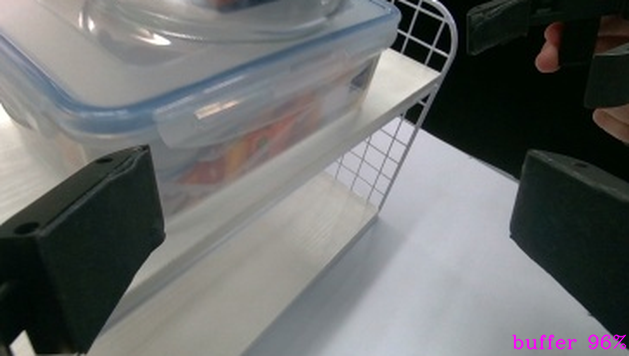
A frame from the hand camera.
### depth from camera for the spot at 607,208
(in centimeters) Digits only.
6.9

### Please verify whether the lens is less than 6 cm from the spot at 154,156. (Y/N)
N

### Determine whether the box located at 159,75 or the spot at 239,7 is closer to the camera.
box located at 159,75

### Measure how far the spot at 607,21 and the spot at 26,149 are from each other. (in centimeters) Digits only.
33.0

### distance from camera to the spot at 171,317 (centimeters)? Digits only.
32.0

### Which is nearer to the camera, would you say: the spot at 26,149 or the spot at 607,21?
spot at 26,149

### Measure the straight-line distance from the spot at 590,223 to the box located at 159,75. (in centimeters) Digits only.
13.2

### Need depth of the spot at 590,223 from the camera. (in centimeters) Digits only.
7.3

